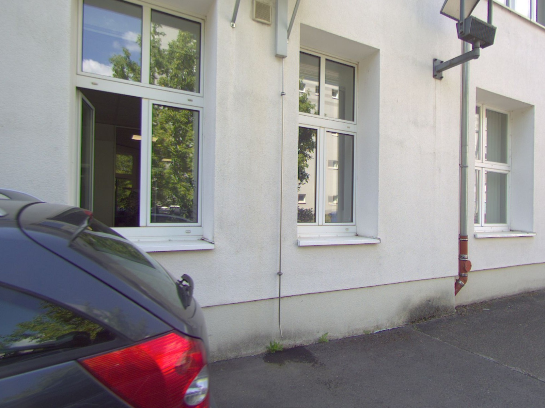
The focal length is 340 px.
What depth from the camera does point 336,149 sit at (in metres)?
4.92

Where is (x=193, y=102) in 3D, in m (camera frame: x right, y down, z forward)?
(-0.81, -1.01, 3.52)

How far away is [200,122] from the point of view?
3.53 metres

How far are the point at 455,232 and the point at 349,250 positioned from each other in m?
2.12

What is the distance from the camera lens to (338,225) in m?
4.33

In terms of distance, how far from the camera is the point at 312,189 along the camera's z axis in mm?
4129

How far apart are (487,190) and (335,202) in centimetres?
374

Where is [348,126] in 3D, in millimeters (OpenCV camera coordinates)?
(1005, -979, 4371)

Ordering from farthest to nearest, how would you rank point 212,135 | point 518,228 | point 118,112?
point 118,112 > point 518,228 > point 212,135

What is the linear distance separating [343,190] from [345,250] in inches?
47.8

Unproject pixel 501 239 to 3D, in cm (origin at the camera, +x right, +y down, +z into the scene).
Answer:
(395, 59, 552)

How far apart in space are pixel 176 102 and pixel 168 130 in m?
4.83

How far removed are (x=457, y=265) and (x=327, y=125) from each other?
9.30 ft

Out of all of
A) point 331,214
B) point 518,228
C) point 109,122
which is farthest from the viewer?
point 109,122

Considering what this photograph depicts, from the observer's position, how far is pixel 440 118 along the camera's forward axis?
4.64 m

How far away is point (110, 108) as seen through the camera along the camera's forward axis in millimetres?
6569

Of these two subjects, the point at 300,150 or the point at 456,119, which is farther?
the point at 300,150

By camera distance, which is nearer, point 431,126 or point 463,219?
point 431,126

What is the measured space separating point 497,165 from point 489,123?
91 cm

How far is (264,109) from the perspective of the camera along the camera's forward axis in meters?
3.40

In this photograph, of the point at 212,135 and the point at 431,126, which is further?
the point at 431,126

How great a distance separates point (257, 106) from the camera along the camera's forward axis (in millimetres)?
3371

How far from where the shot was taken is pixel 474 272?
524 centimetres
